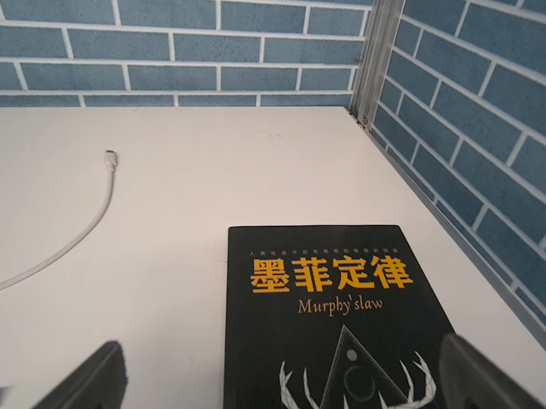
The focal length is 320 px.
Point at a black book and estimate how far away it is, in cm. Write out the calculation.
Pixel: (338, 315)
Endpoints: (225, 334), (447, 334)
Size in the image = 447 - 225 = 222 px
Real size: about 14.5 cm
Depth = focal length * real size / size in the image = 320 * 14.5 / 222 = 20.9 cm
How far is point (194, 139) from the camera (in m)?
0.393
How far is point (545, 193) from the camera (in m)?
0.287
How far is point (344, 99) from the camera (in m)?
0.555
